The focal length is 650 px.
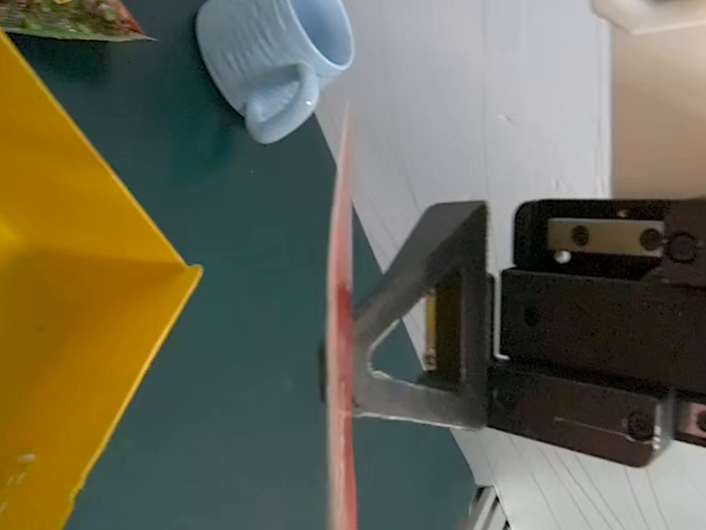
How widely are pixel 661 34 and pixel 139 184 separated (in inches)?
12.97

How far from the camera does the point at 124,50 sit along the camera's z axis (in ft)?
1.46

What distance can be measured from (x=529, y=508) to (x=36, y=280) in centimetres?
57.9

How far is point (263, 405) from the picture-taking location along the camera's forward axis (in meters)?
0.44

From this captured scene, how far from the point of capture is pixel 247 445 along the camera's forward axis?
0.42 meters

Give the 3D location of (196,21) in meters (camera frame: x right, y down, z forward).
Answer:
(-0.123, -0.174, 0.528)

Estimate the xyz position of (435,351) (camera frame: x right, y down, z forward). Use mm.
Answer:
(24, 25, 190)

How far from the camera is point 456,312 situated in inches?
7.24

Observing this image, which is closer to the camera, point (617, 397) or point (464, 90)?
point (617, 397)

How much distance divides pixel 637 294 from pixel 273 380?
1.071ft

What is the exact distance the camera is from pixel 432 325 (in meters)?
0.19

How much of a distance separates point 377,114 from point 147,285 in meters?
0.44

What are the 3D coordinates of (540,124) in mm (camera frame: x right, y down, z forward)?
(174, -118, 630)

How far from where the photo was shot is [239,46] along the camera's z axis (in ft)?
1.65

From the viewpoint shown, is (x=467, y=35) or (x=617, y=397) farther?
(x=467, y=35)

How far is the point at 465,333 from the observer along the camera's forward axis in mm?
185

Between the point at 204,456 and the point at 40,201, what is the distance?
0.567 ft

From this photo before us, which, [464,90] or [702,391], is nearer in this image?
[702,391]

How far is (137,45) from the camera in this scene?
45.9cm

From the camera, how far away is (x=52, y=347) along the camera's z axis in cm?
30.2

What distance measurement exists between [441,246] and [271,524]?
29.8 centimetres
